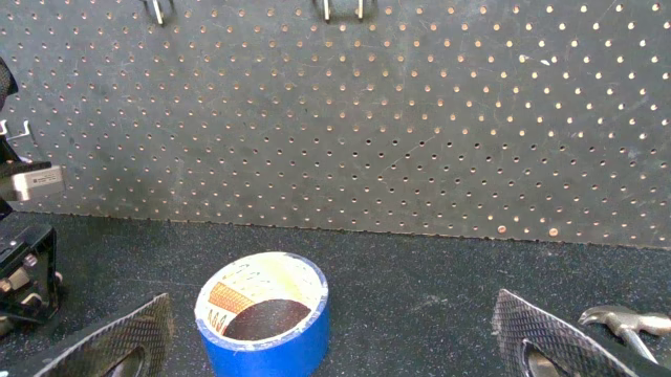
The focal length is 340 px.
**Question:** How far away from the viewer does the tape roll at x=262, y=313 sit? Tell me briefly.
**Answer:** The camera is 0.284 meters from the tape roll at x=262, y=313.

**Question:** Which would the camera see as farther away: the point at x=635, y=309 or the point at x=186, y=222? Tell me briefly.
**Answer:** I think the point at x=186, y=222.

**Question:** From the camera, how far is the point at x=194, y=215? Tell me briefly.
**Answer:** About 0.398 meters from the camera.

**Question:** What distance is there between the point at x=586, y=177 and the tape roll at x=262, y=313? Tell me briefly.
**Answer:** The distance is about 0.321 meters.

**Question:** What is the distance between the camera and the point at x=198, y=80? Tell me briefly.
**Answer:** Approximately 0.328 meters.

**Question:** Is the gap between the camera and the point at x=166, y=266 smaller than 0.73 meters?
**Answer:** yep

